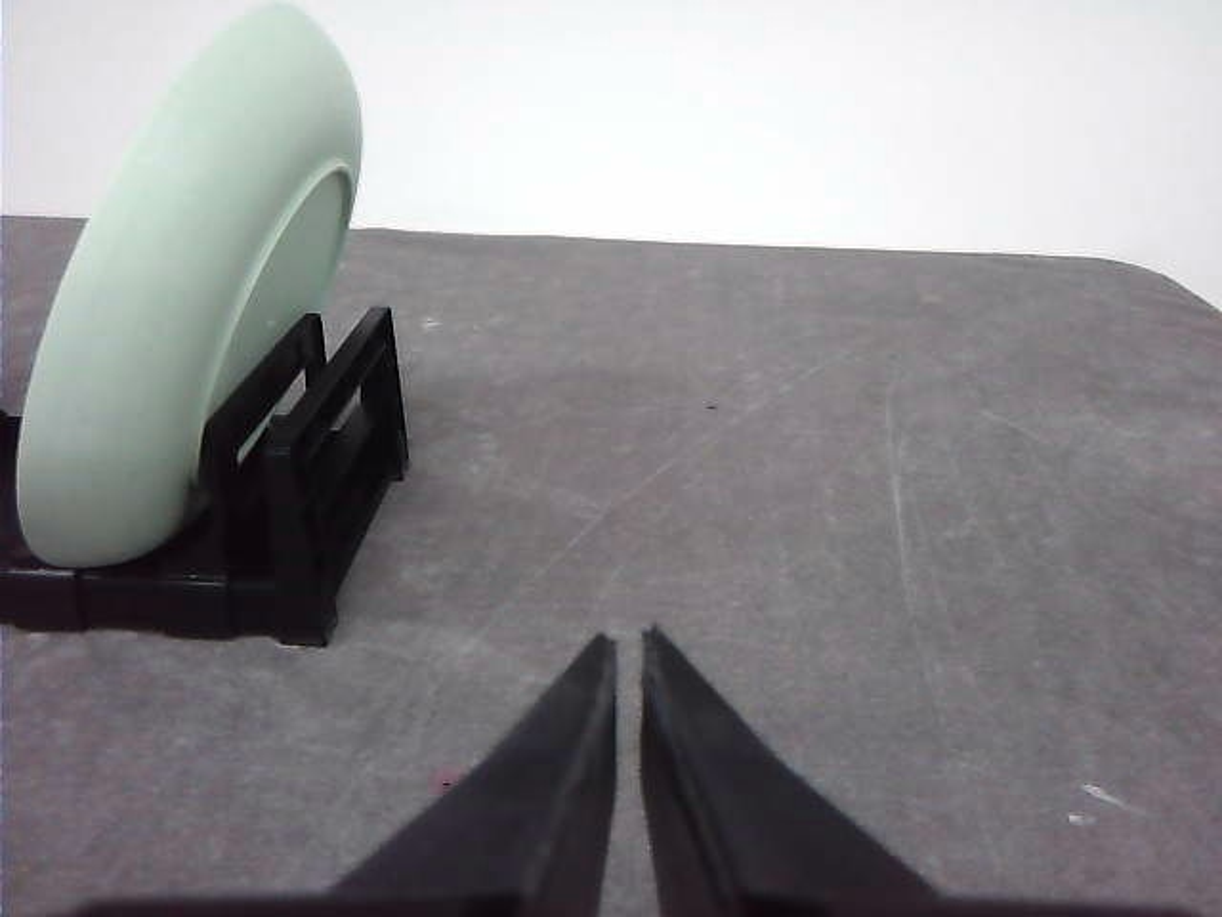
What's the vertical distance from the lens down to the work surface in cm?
21.3
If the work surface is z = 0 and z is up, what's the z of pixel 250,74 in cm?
17.6
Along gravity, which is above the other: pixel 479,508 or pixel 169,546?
pixel 169,546
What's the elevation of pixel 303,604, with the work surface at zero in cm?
1.6
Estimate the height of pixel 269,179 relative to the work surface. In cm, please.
15.1
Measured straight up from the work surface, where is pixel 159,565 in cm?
2.5
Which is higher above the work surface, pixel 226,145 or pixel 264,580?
pixel 226,145
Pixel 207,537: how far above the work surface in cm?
3.5
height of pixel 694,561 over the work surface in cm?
0.0
